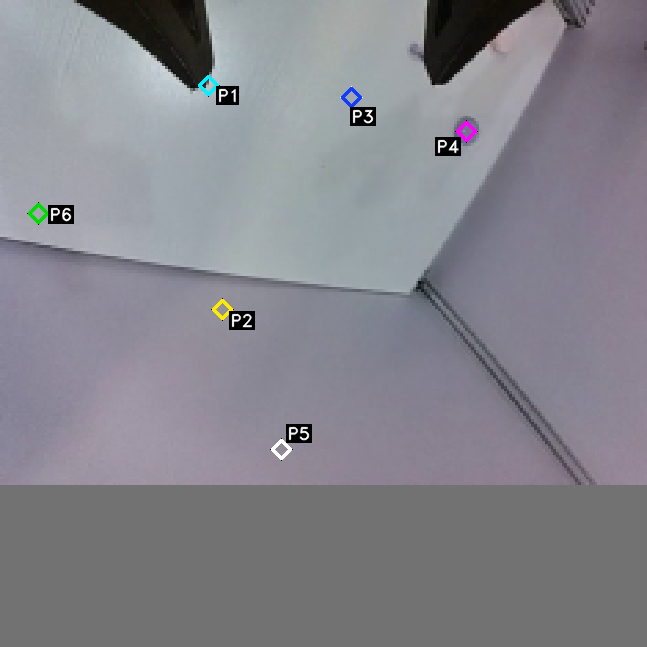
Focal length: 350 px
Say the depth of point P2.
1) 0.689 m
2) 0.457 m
2)

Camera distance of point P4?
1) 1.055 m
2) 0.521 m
2)

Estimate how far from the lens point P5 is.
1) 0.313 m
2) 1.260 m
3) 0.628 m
1)

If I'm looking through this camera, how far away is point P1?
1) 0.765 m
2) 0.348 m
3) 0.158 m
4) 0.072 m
2)

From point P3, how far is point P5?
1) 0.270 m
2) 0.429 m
2)

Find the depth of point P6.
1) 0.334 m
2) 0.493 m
1)

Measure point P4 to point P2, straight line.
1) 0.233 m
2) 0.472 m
2)

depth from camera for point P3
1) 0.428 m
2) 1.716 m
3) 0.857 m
1)

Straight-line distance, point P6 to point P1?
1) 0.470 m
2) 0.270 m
2)

